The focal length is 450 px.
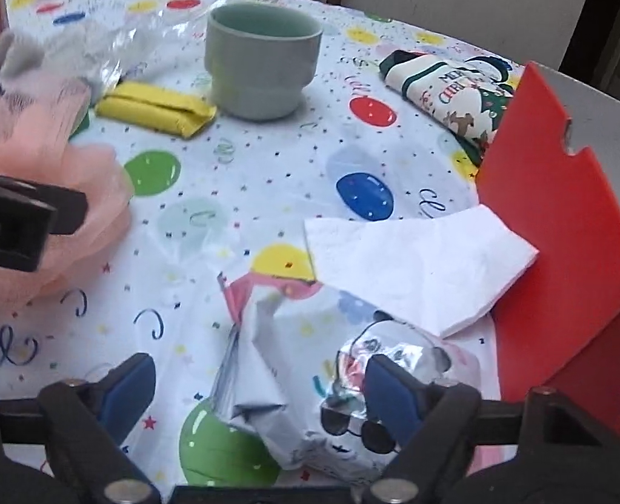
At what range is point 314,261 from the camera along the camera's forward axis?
0.25 metres

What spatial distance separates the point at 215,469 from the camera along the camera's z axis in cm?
16.4

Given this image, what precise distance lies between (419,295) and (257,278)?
4.09 inches

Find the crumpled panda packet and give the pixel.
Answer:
(333, 389)

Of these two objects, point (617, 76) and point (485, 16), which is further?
point (617, 76)

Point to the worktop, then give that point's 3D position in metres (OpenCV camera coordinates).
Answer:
(211, 183), at (-0.062, -0.044, 0.280)

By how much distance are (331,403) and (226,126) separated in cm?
23.6

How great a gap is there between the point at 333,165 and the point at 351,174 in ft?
0.05

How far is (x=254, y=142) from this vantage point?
1.046 ft

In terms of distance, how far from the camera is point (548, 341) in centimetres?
18.1

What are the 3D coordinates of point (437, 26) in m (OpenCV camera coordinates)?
(0.394, -0.669, 1.196)

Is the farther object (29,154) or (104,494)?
(29,154)

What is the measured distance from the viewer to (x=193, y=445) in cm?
16.9

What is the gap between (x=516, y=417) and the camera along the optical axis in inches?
3.39

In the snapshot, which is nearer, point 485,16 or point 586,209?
point 586,209

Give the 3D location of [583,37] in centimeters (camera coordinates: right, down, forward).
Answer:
(189.7, -143.4, 240.6)

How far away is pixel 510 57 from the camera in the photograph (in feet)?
4.02

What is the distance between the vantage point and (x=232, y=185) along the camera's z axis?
28.2 cm

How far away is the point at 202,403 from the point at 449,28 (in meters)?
1.34
